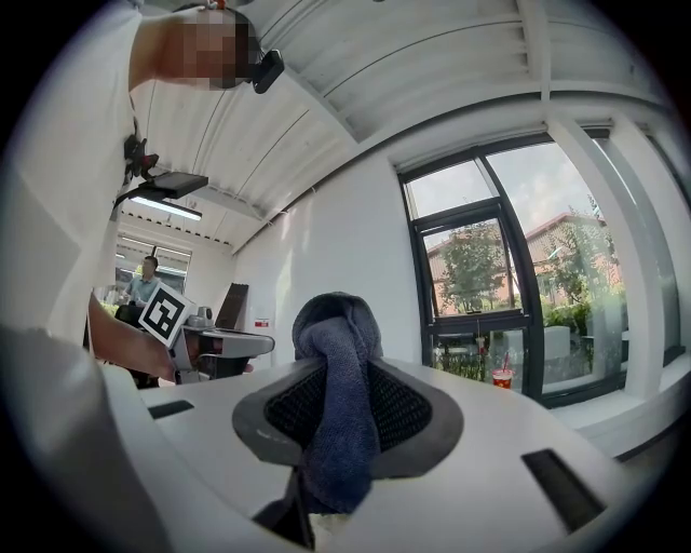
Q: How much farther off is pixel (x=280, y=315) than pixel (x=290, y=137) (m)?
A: That's about 0.52 m.
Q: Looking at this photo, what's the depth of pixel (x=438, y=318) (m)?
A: Roughly 1.06 m.
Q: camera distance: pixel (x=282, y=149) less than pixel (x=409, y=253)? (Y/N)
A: N
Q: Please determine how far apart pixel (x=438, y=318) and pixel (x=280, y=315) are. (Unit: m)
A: Around 1.64 m.
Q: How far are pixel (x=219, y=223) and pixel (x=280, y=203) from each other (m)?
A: About 1.62 m, straight-line.
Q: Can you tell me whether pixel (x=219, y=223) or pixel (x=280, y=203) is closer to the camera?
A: pixel (x=280, y=203)
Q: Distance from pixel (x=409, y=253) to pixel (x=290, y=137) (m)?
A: I get 1.63 m.
